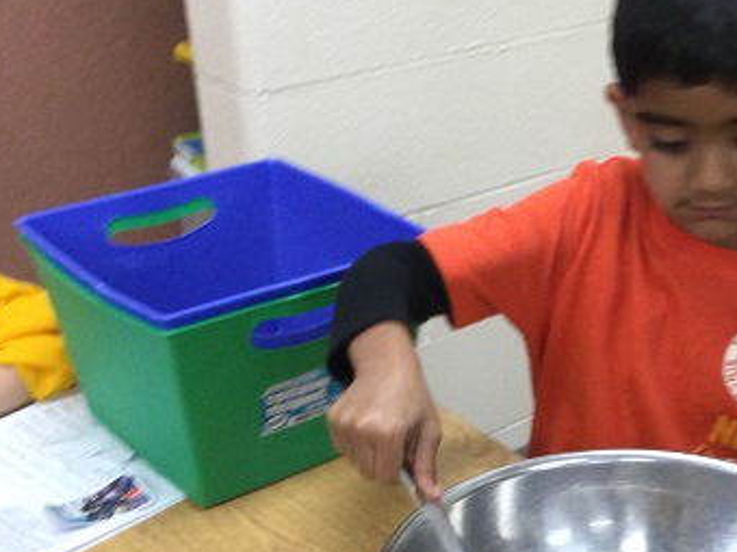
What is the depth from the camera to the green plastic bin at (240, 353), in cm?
99.1
